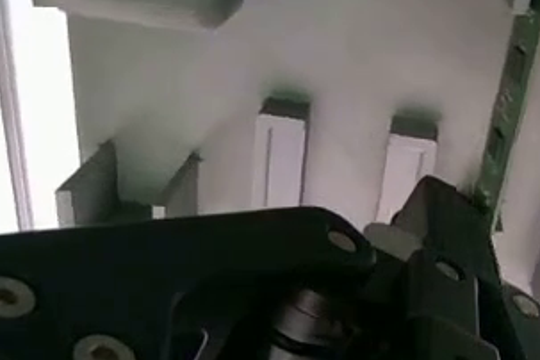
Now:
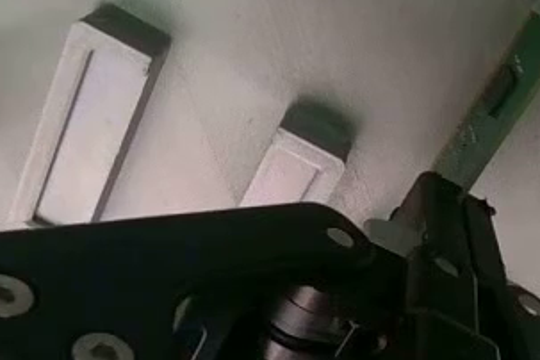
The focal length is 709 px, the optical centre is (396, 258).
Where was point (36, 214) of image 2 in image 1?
hidden
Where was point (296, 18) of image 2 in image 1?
[379, 64]
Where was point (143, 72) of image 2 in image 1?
[301, 130]
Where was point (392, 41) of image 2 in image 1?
[441, 56]
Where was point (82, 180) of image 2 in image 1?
hidden
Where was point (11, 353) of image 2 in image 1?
on the gripper
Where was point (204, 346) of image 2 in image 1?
on the gripper
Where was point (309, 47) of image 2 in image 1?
[392, 78]
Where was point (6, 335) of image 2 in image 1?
on the gripper
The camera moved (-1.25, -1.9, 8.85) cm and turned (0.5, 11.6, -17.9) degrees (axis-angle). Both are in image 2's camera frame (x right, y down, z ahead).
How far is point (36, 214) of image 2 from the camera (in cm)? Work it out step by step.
Same point in image 1: hidden, so can't triangulate
Depth ~ 17.1 cm
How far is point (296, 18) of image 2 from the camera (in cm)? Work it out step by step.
Same point in image 1: (379, 64)
Lens distortion: small
Without the rotation = (379, 64) rotated by (-0.5, -11.6, 17.9) degrees = (297, 49)
Shift in y = 49 - 18 = 31 px
Pixels from centre = 49 - 258 = -209 px
Depth = (focal length * move down - pixels from centre * move ahead) / shift = (709 * (-1.9) - (-209) * 8.85) / 31 = (-1347.1 - (-1849.65)) / 31 = 502.55 / 31 = 16.2 cm
